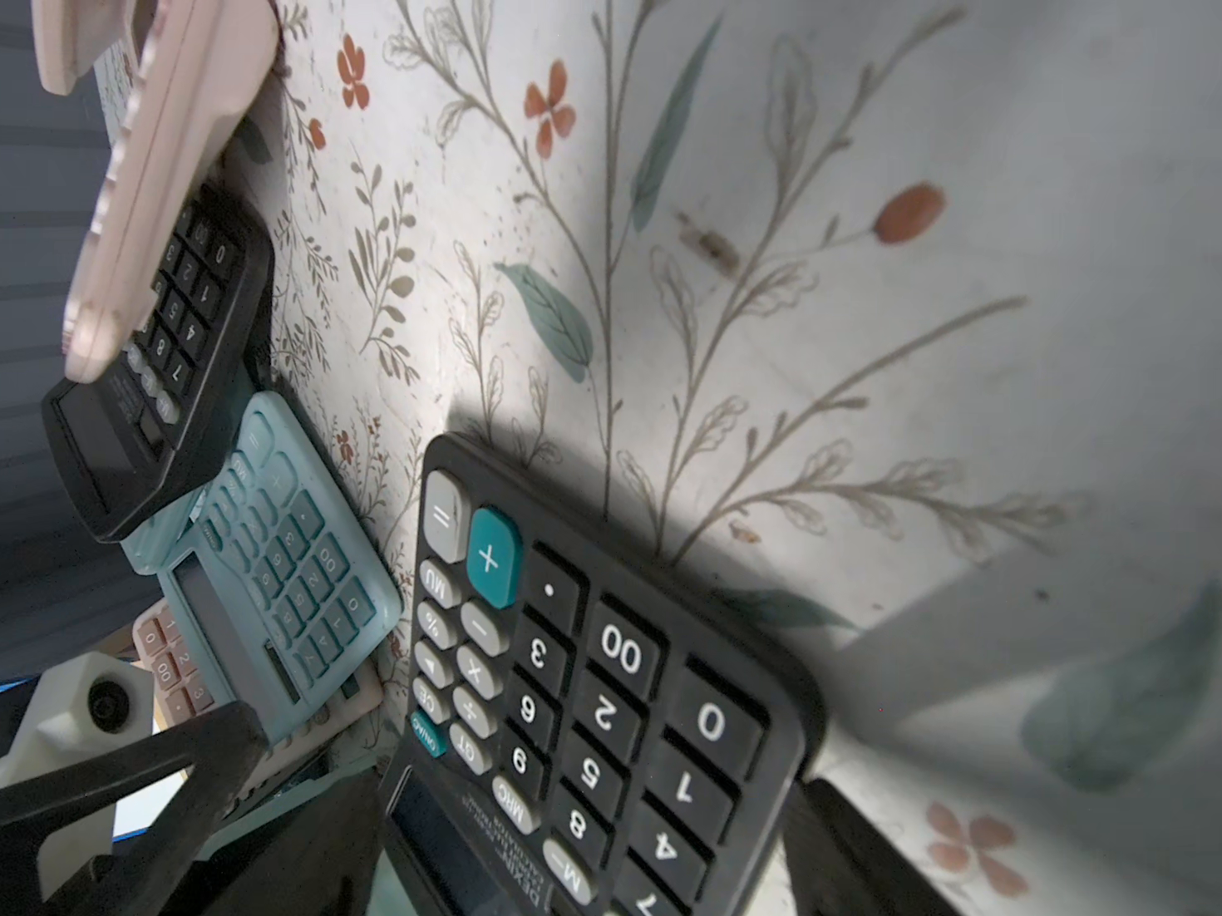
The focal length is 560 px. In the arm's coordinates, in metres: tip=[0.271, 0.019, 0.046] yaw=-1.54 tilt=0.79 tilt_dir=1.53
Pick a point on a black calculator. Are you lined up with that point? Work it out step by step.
Black calculator: pixel (592, 716)
Where the gripper would land if lowered straight down: (679, 724)
Offset right in the image ≈ -0.020 m
Offset up in the image ≈ -0.011 m
Image right, in the arm's axes = (cos(yaw), sin(yaw)) = (cos(-1.54), sin(-1.54)) = (0.031, -1.000)
Image up, in the arm's axes = (-sin(yaw), cos(yaw)) = (1.000, 0.031)
Move = offset right × image right + offset up × image up = -0.020 × (0.031, -1.000) + (-0.011) × (1.000, 0.031) = (-0.012, 0.020) m
New position = tip + move = (0.271, 0.019) + (-0.012, 0.020) = (0.259, 0.039) m
Length of the move = √((-0.012)² + 0.020²) = 0.023 m
Lined up (within 0.02 m)? 0.023 ≥ 0.02, so no
